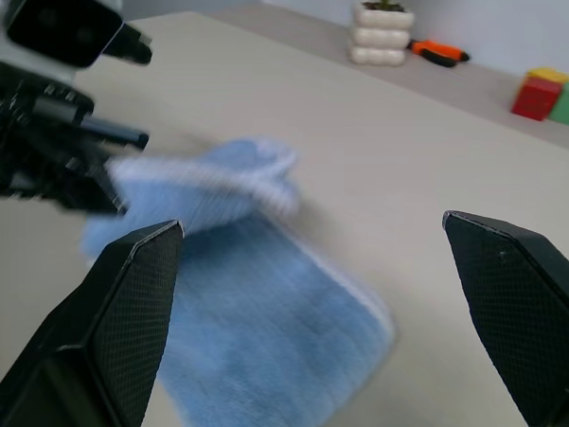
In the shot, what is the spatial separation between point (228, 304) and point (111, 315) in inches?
6.76

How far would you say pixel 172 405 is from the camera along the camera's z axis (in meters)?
0.19

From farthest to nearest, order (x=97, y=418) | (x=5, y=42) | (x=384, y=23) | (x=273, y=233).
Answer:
(x=384, y=23), (x=273, y=233), (x=5, y=42), (x=97, y=418)

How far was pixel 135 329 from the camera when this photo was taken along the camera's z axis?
0.07 m

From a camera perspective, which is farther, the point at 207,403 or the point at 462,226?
the point at 207,403

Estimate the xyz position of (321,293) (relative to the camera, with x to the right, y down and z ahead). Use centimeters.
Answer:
(2.4, 5.1, 23.8)

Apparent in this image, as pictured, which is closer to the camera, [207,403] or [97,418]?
[97,418]

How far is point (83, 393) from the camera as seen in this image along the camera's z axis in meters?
0.06

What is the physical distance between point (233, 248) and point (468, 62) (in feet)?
1.90

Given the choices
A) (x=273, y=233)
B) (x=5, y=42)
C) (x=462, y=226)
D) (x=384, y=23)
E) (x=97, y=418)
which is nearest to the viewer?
(x=97, y=418)

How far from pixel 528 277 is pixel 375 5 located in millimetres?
626

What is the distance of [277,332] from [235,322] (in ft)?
0.09

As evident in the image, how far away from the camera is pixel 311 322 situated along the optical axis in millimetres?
221

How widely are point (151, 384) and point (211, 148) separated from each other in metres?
0.31

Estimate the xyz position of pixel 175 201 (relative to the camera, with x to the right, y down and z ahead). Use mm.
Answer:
(-57, -7, 196)

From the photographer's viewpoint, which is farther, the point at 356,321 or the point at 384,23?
the point at 384,23

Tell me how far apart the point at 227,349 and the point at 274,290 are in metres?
0.05

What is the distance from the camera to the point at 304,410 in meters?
0.19

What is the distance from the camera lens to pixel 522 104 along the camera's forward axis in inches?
18.58

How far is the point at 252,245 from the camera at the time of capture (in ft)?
0.87

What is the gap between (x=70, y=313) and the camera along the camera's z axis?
6.0 centimetres

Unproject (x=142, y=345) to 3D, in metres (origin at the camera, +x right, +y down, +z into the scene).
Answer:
(-0.028, 0.026, 0.072)

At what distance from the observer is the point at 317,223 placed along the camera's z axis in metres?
0.29
